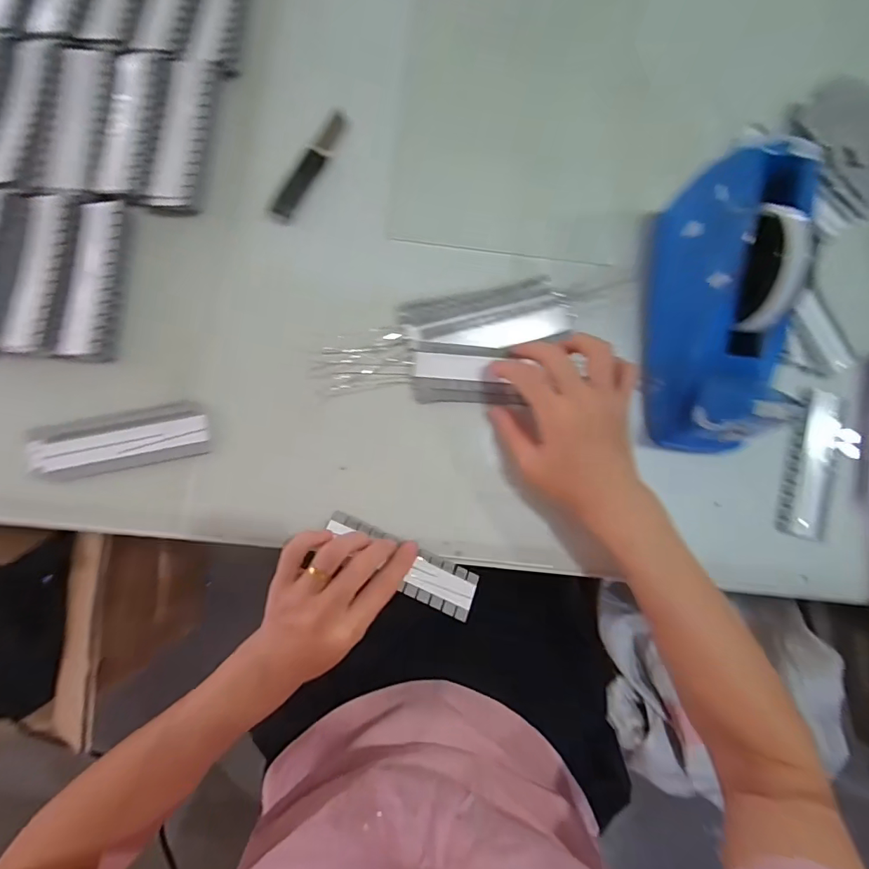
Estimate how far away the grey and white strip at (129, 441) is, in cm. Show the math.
Opposite edges: (26, 459), (208, 424)
True size: about 14.7 cm
Size in pixels = sqrt((208 - 26)^2 + (459 - 424)^2) = 185 px
Focal length: about 490 px
Depth = focal length * true size / size in pixels = 490 * 14.7 / 185 = 38.9 cm
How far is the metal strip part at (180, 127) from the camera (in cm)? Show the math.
Opposite edges: (197, 60), (166, 212)
True size: about 12.9 cm
Size in pixels = sqrt((197 - 166)^2 + (212 - 60)^2) = 155 px
Depth = focal length * true size / size in pixels = 490 * 12.9 / 155 = 40.8 cm
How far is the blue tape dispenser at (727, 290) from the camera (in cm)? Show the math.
Opposite edges: (739, 146), (714, 453)
True size: about 22.8 cm
Size in pixels = sqrt((739 - 714)^2 + (453 - 146)^2) = 308 px
Depth = focal length * true size / size in pixels = 490 * 22.8 / 308 = 36.3 cm
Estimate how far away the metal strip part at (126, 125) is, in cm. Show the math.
Opposite edges: (146, 52), (117, 196)
True size: about 12.2 cm
Size in pixels = sqrt((146 - 117)^2 + (196 - 52)^2) = 147 px
Depth = focal length * true size / size in pixels = 490 * 12.2 / 147 = 40.7 cm
